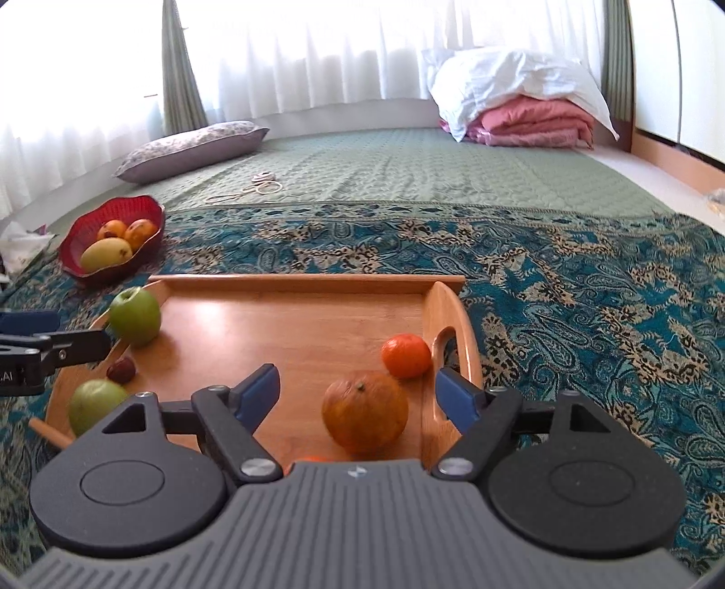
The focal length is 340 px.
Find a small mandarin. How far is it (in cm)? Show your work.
Location: (406, 356)
Endpoints: (384, 368), (428, 346)
Size in pixels = sqrt((428 - 384)^2 + (368 - 346)^2) = 49 px
Actual size ≈ 3.5 cm
Distance from the camera = focal length * actual size / size in pixels = 340 * 3.5 / 49 = 24.3 cm
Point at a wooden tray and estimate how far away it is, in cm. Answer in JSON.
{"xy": [308, 282], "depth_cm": 34.8}
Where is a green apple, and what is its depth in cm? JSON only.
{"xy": [135, 316], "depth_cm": 27.4}
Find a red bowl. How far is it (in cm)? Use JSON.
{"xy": [77, 231], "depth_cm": 46.5}
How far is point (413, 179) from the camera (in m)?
0.731
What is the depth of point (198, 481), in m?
0.049
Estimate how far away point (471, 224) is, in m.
0.486
